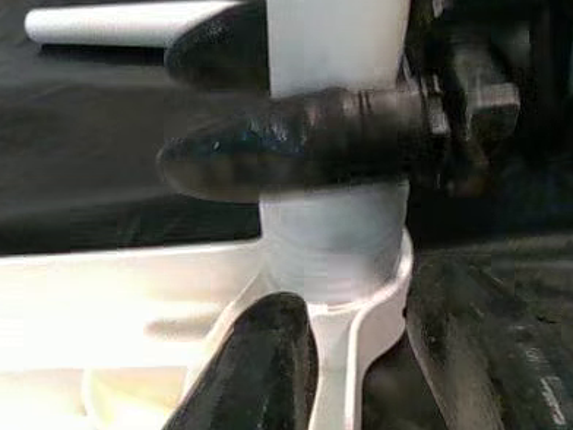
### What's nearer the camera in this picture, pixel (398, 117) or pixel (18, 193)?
Pixel (398, 117)

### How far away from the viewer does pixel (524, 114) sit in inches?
~5.5 in

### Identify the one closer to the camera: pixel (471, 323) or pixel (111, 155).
Pixel (471, 323)

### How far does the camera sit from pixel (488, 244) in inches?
~9.6 in

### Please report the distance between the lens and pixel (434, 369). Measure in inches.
~3.5 in

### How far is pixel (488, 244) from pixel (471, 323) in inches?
~7.1 in

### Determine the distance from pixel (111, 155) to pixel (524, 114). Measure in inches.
~9.3 in

